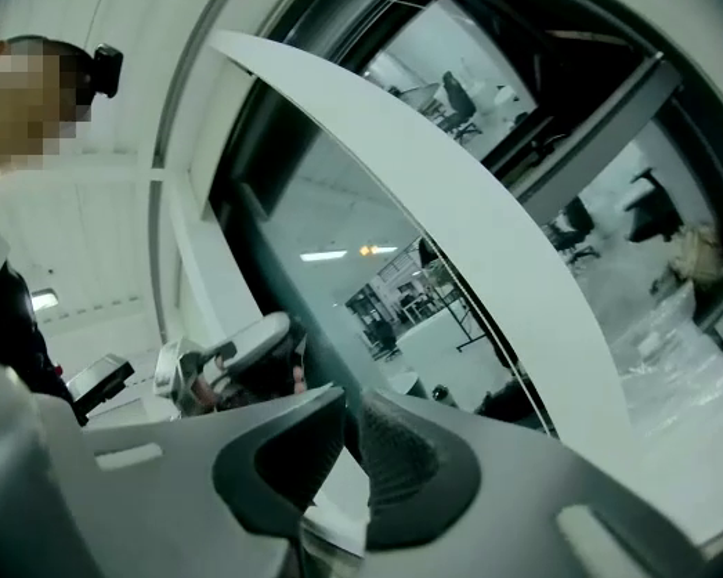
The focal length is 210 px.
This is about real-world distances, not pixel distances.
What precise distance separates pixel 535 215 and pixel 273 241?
115.4cm

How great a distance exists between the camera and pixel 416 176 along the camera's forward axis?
198mm

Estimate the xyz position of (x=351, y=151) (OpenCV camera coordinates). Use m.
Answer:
(-0.012, -0.172, 0.233)

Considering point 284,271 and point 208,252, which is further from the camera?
point 284,271

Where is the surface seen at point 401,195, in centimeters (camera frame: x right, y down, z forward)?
(4.3, -10.1, 21.2)

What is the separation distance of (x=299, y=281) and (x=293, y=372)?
900mm

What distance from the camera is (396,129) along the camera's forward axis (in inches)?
7.74

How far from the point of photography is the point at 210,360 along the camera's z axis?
17.8 cm

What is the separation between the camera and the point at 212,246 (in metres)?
0.83

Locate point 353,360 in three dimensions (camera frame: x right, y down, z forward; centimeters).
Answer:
(-4.0, 34.8, 98.7)

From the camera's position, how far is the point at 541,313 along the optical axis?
157 mm

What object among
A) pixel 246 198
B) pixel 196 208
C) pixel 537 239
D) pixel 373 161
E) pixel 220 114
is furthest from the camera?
pixel 246 198

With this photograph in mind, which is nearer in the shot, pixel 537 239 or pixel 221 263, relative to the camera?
pixel 537 239

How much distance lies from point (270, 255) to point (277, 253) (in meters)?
0.05

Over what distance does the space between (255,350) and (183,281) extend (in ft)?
6.52

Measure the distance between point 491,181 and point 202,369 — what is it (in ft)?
1.10

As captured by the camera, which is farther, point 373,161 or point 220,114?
point 220,114

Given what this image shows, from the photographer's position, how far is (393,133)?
200 mm

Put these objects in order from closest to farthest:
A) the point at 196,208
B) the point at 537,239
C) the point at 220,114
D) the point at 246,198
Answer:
the point at 537,239, the point at 220,114, the point at 196,208, the point at 246,198

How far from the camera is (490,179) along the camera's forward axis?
161mm

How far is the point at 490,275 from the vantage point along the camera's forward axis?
180 mm

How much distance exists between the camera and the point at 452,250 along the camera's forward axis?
0.642 feet

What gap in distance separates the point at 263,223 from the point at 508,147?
4.463 feet
